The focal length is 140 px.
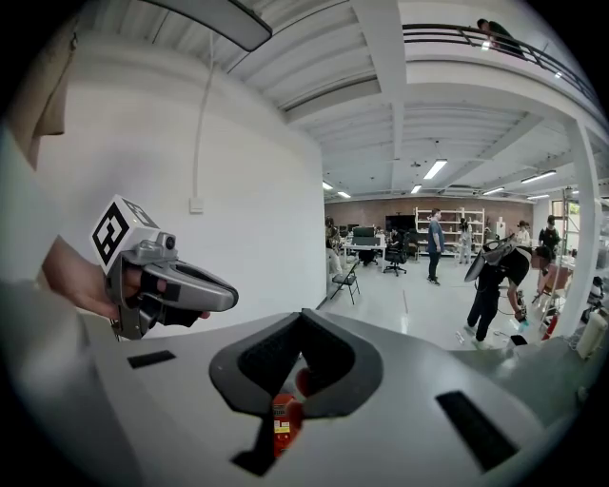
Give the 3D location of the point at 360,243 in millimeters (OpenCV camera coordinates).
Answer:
(1662, 59, 4156)

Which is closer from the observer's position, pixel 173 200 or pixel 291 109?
pixel 173 200

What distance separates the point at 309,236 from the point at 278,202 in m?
0.758

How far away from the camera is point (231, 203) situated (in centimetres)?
101.1

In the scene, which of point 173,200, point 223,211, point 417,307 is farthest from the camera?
point 417,307

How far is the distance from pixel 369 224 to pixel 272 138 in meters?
4.440

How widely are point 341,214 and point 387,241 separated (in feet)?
7.172

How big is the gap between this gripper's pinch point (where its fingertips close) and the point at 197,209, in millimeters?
1002

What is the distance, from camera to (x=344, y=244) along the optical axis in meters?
4.264

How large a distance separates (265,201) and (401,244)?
5.585m

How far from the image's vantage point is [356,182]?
416.8 cm

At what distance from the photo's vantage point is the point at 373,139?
2.056 m

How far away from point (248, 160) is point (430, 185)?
604.2 cm

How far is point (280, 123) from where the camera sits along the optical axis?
139.8 centimetres

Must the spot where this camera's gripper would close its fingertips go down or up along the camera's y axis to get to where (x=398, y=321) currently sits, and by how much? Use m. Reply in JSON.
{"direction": "down", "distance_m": 1.171}

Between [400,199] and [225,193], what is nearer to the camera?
[225,193]

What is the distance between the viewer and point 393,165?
9.444 ft

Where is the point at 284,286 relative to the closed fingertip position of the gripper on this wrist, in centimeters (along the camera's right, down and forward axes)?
(-21.7, 46.6, 147.4)

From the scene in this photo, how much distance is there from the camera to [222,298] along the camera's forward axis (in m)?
0.141

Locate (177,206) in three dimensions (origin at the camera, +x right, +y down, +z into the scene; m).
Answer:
(-0.761, -0.205, 0.684)

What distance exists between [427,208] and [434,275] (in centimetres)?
309.1

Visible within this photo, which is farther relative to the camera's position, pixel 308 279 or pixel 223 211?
pixel 308 279

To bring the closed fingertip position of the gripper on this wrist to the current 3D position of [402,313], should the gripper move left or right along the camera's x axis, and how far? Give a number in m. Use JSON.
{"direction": "right", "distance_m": 1.611}

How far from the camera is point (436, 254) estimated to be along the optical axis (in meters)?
2.629

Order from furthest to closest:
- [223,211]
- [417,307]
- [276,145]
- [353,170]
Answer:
1. [353,170]
2. [417,307]
3. [276,145]
4. [223,211]

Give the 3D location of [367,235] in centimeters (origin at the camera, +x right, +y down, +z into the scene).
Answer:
(184.6, -16.6, 401.4)

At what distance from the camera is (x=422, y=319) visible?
5.612ft
